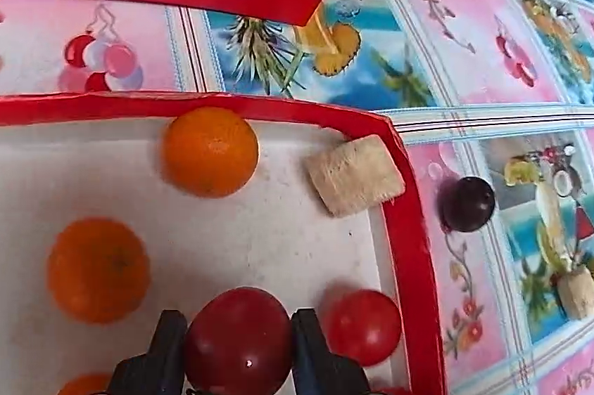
1. how wide the pale cut chunk at (x=354, y=176) is?
(A) 0.137 m (B) 0.068 m (C) 0.034 m
C
2. From the pale cut chunk at (x=354, y=176), how far is the dark red tomato at (x=362, y=325)?
(A) 0.100 m (B) 0.057 m
B
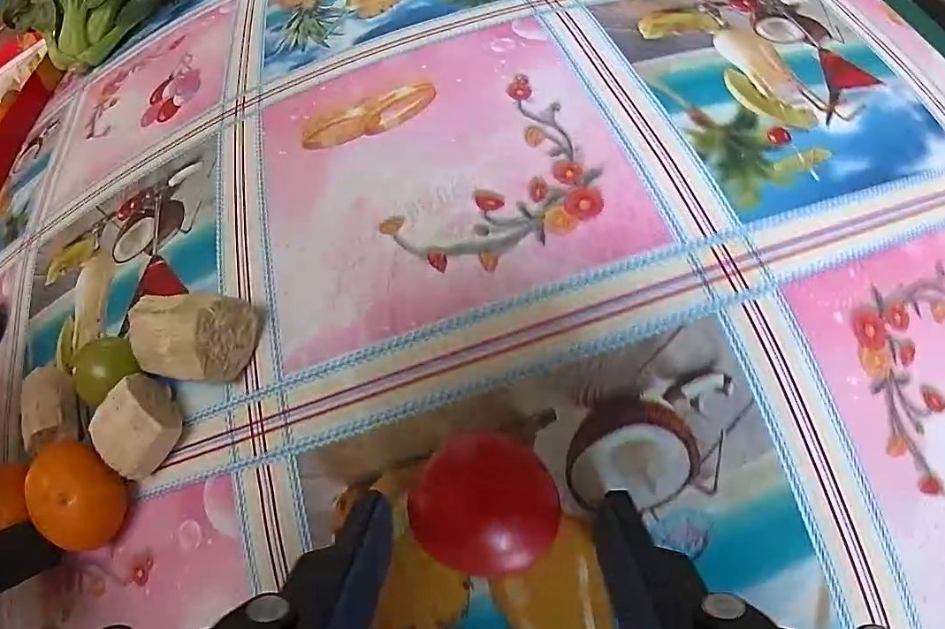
3. how wide the tomato at (x=483, y=503) is?
(A) 0.046 m (B) 0.031 m
B
4. From the tomato at (x=483, y=503), how far is the orange at (x=76, y=499)?
(A) 0.030 m (B) 0.124 m (C) 0.061 m
B
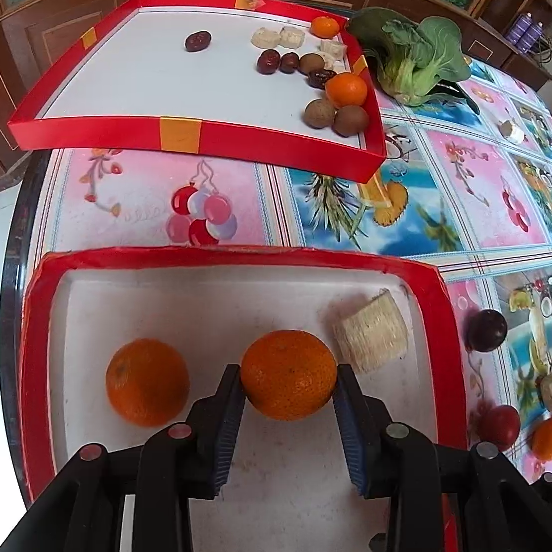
5. how wide the small orange at (x=287, y=372) is?
(A) 0.033 m (B) 0.018 m (C) 0.109 m (D) 0.060 m
A
6. From the small orange at (x=287, y=372), how far is the leafy green vegetable at (x=414, y=57)?
(A) 0.180 m (B) 0.415 m (C) 0.273 m (D) 0.629 m
C
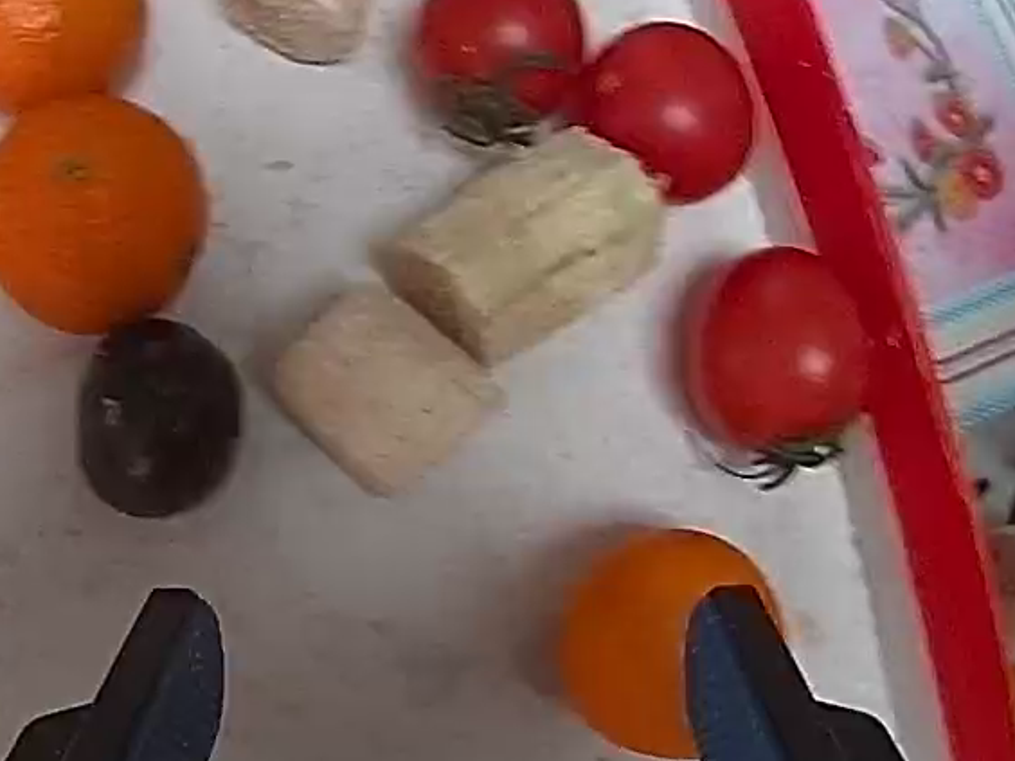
7. how wide the dark fruit at (x=161, y=407) is?
(A) 0.005 m (B) 0.011 m (C) 0.002 m (D) 0.023 m
D
8. From the orange at (x=90, y=196), how far is the dark fruit at (x=161, y=407)?
(A) 0.031 m (B) 0.017 m
A
